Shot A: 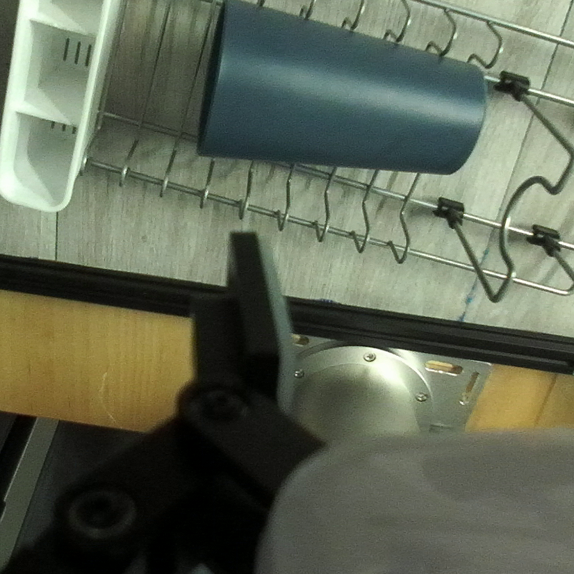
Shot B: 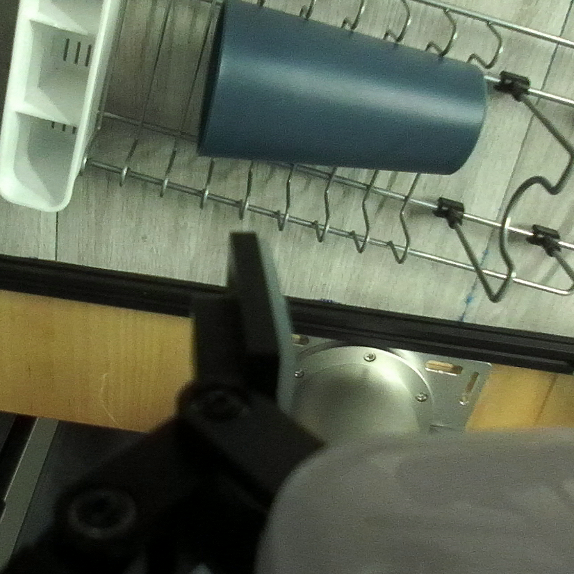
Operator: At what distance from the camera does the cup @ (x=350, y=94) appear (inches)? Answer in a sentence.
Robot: Relative to the camera, the cup @ (x=350, y=94) sits at a depth of 15.7 in.
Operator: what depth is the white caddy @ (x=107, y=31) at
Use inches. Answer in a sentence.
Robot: In camera coordinates, the white caddy @ (x=107, y=31) has a depth of 16.0 in.
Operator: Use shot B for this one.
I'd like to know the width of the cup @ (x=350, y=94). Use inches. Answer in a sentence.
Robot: The real-world width of the cup @ (x=350, y=94) is close to 2.9 in.
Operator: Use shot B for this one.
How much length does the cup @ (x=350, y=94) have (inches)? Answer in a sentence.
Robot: The length of the cup @ (x=350, y=94) is about 6.1 in.
